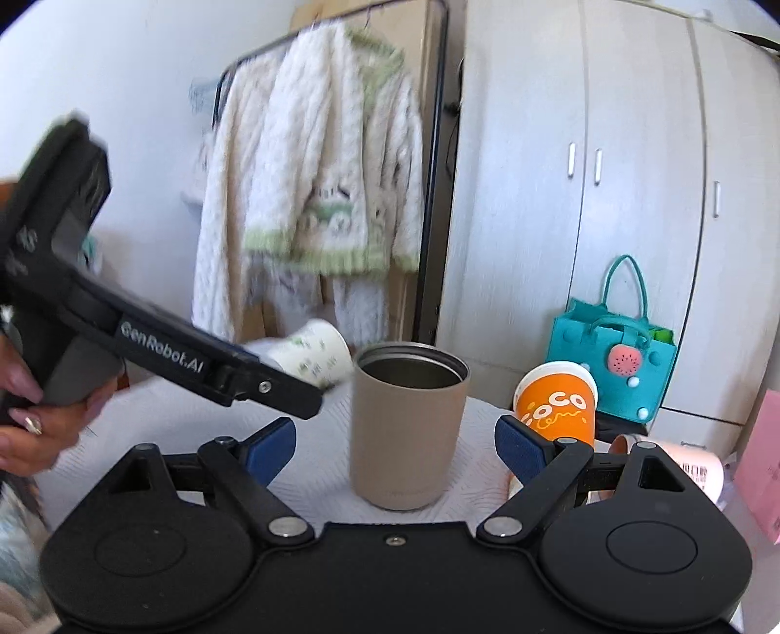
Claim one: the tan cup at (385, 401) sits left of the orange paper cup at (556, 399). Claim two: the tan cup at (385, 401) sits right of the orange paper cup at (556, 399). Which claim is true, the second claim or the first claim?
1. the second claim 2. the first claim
2.
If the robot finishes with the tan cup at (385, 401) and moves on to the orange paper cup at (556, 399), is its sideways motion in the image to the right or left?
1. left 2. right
2.
